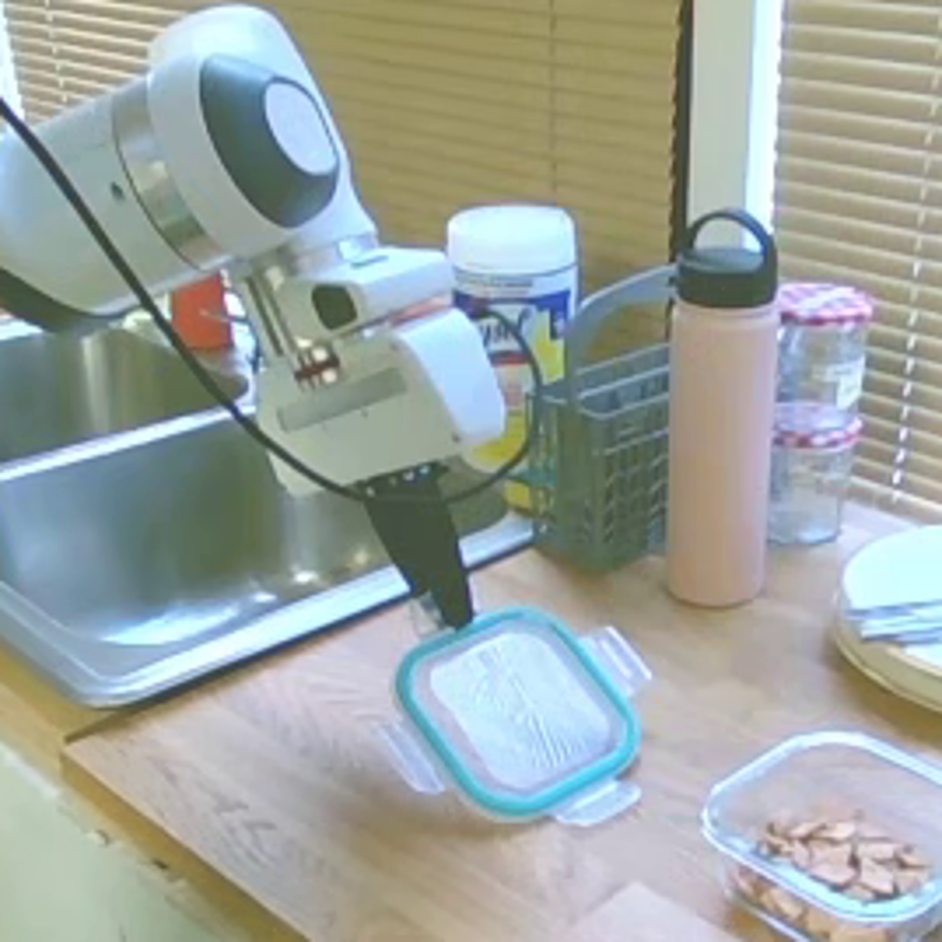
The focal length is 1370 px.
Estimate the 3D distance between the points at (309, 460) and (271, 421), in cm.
3.9
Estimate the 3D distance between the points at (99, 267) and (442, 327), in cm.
16.9
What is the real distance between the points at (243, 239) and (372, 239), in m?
0.105
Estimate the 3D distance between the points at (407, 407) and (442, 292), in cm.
6.4
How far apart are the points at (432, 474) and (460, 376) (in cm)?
9.1
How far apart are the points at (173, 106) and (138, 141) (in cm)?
2.3
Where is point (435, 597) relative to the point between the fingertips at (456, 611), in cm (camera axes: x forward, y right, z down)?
-1.1, -1.1, -0.8
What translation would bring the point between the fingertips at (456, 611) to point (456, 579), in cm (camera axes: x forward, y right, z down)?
-1.2, 0.1, -1.8
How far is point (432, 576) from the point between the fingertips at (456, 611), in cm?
3.0
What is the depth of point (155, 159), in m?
0.629
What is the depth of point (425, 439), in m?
0.736
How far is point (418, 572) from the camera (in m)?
0.817
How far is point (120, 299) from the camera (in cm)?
68.4
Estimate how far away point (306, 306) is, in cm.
72.7
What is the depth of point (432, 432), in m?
0.728
